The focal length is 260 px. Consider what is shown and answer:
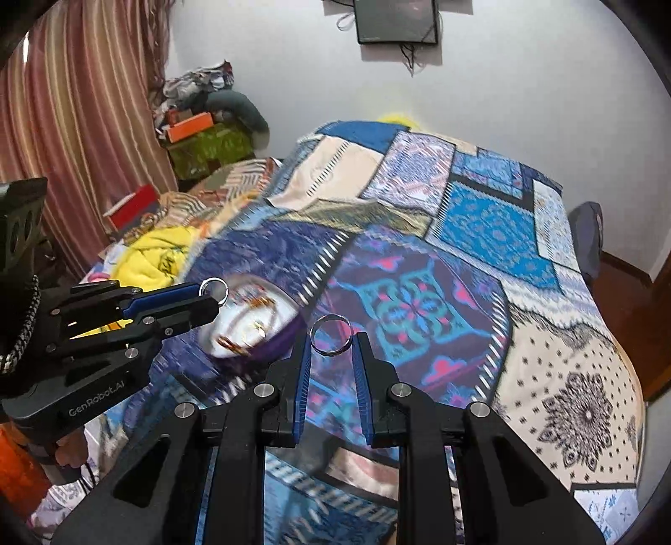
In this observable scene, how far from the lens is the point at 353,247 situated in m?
0.297

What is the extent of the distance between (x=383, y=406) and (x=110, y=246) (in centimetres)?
148.9

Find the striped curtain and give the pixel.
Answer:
[63, 126]

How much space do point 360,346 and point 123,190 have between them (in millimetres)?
1941

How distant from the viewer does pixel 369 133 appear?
0.630m

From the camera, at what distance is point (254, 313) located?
0.787 feet

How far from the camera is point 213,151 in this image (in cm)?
132.8

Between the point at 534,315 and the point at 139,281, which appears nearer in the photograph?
the point at 534,315

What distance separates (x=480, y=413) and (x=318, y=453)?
0.155 metres

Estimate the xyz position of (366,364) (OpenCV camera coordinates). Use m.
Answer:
(0.015, 0.033, 0.093)

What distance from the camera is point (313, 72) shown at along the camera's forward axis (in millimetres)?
1127

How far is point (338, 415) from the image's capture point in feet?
0.637

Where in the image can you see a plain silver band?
(330, 334)

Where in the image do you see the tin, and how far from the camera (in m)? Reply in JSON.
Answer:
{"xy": [281, 344], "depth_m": 0.220}

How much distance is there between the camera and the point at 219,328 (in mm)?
224

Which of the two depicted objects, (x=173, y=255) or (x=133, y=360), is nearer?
(x=133, y=360)

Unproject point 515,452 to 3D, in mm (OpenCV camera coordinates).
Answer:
(51, 47, 43)

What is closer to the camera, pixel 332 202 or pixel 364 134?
pixel 332 202

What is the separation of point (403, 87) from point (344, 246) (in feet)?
4.014

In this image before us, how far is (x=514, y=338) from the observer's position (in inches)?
7.76
